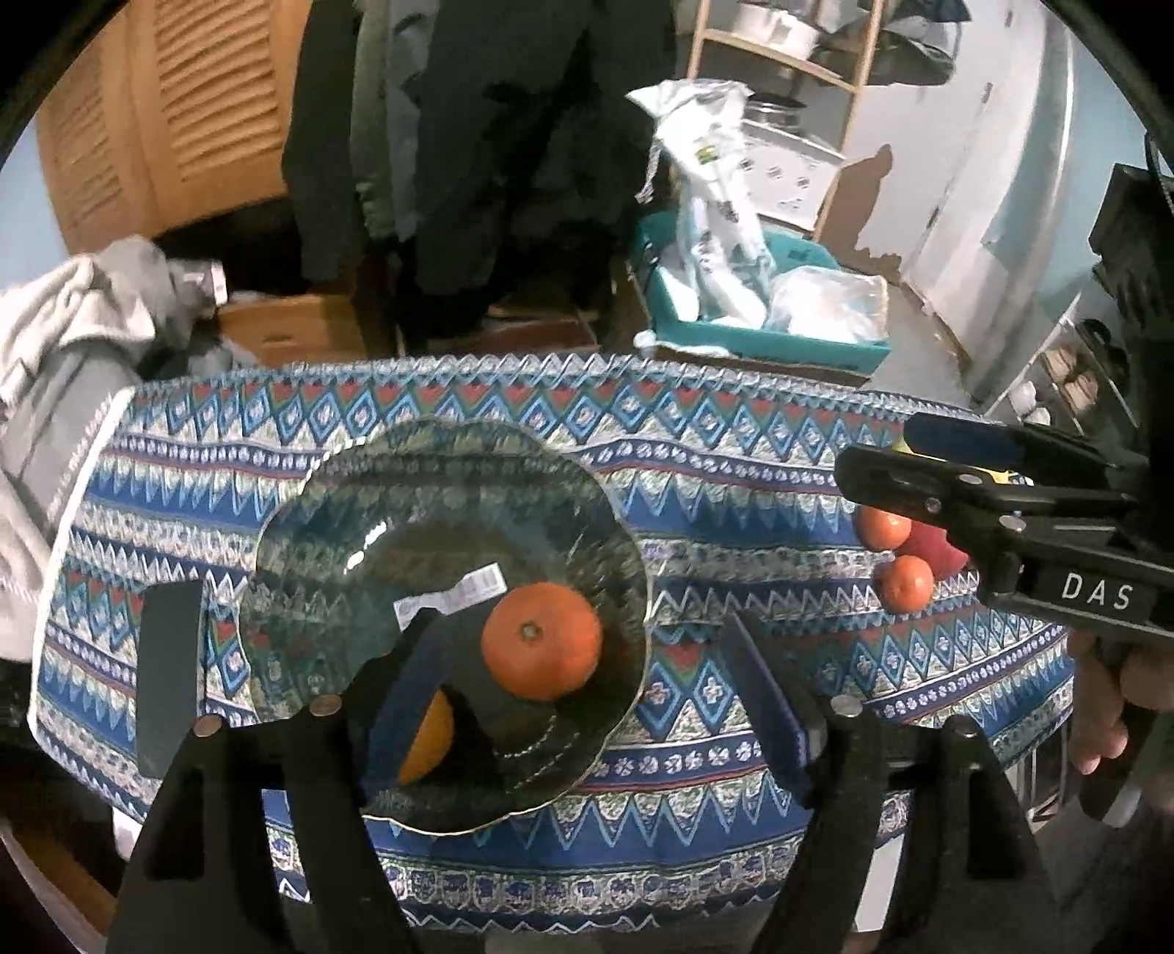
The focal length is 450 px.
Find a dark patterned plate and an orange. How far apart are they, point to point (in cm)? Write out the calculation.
Dark patterned plate: pixel (397, 514), depth ≈ 29.6 cm
Orange: pixel (544, 634), depth ≈ 21.7 cm
Gap across the image ≈ 12.3 cm
Depth gap = 29.6 − 21.7 = 7.9 cm
Straight-line distance = √(gap across the image² + depth gap²) = √(12.3² + 7.9²) = 14.6 cm
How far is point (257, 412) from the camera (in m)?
0.31
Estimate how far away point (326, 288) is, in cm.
62.2
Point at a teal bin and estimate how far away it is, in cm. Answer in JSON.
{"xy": [658, 230], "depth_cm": 54.1}
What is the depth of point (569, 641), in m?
0.22
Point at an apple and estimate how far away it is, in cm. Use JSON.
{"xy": [947, 561], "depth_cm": 28.6}
